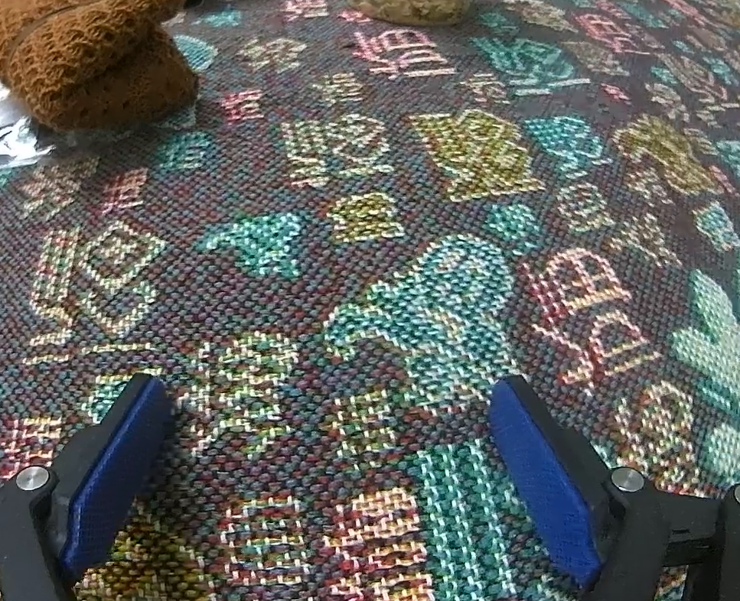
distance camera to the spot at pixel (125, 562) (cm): 9.1
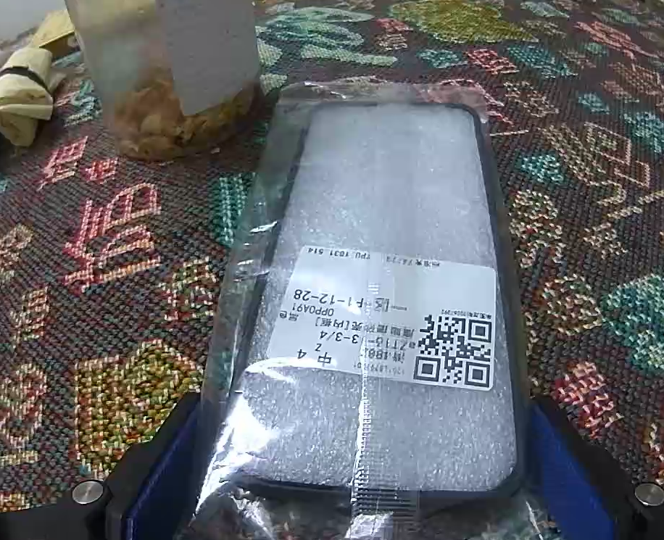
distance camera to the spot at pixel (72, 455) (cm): 11.0
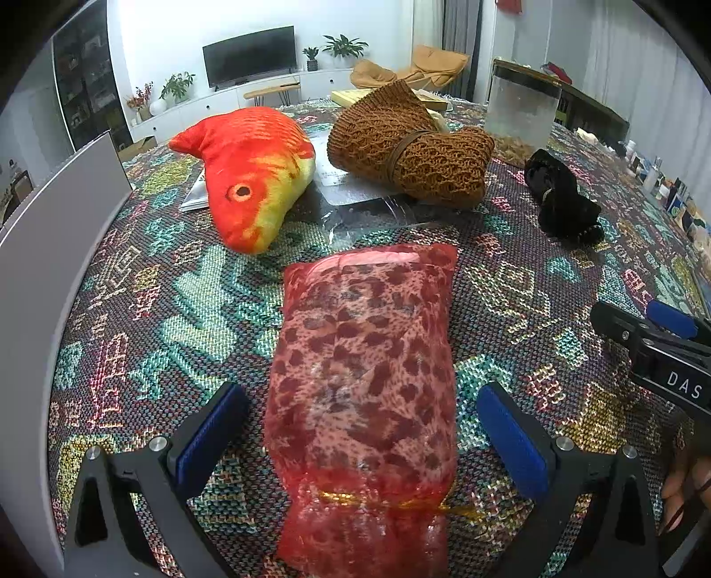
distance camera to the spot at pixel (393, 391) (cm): 6.8
